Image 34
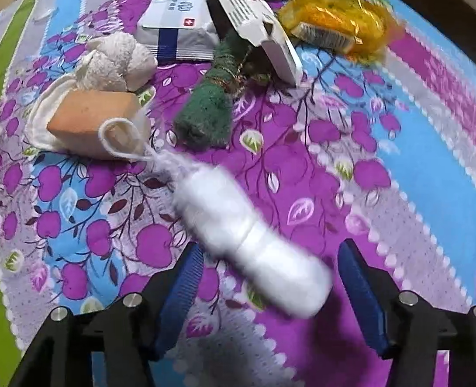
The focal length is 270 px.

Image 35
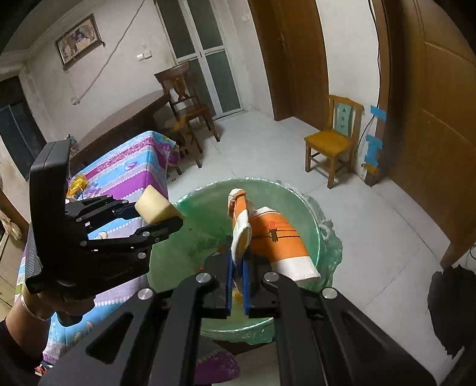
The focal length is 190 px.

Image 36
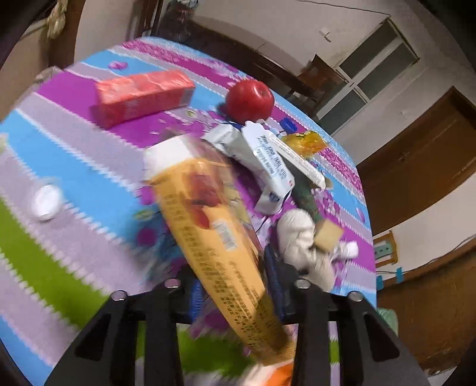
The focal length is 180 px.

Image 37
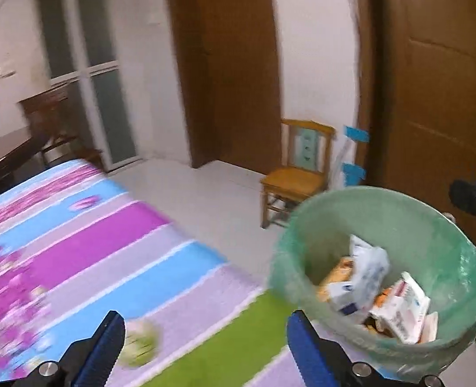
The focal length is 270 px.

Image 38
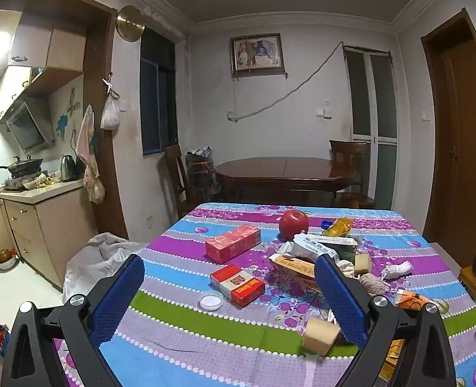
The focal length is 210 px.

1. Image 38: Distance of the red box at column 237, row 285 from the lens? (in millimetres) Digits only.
349
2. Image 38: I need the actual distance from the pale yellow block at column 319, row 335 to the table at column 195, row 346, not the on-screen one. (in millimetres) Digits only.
171
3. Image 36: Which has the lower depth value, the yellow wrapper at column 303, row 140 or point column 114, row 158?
point column 114, row 158
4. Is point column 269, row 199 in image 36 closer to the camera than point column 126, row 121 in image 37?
yes
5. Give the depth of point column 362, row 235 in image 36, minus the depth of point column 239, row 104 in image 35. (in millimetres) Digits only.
-1990
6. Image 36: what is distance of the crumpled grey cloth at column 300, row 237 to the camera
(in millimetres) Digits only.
193
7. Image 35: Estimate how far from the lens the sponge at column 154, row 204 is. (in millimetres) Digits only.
174
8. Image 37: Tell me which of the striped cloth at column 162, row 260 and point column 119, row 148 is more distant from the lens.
point column 119, row 148
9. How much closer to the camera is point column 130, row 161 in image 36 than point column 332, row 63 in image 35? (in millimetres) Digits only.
669
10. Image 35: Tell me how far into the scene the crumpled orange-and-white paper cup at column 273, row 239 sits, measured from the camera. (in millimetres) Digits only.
119
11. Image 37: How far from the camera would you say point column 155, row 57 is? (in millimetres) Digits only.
1914
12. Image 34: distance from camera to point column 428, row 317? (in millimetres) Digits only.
56
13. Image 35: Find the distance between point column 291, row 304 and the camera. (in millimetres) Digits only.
60
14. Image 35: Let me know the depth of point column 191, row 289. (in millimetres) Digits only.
69
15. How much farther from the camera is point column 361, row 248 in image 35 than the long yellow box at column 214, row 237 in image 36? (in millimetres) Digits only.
702
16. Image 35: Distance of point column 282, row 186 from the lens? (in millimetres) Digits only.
271
